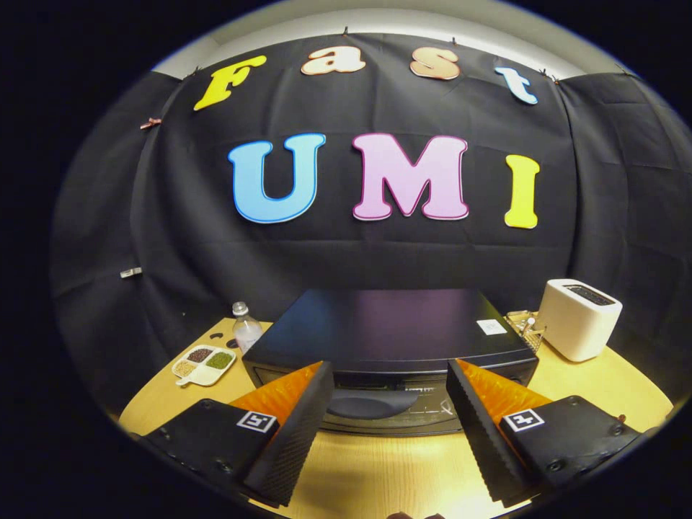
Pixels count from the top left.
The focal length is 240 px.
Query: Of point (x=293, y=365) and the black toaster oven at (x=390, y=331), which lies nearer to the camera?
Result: point (x=293, y=365)
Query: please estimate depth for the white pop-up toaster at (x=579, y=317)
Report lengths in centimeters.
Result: 29.3 cm
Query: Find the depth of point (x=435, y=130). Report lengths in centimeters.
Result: 60.7 cm
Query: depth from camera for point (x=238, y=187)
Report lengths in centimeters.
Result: 66.0 cm
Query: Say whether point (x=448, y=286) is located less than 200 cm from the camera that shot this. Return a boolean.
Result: true
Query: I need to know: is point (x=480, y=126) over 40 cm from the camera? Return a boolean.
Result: true
